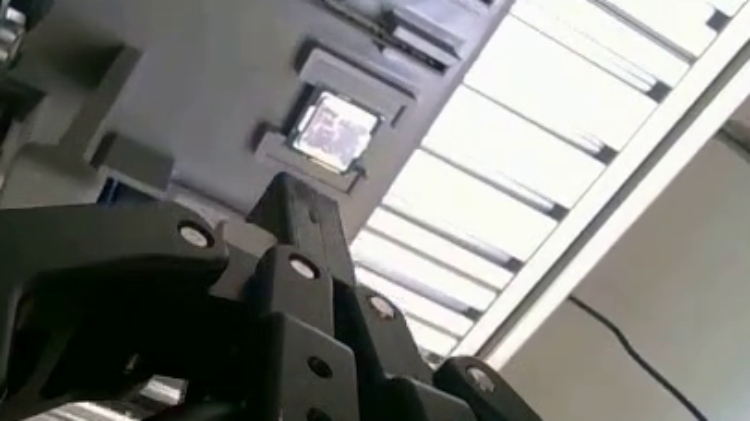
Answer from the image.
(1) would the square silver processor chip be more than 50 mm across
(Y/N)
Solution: N
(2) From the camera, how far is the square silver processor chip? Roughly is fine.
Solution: 356 mm
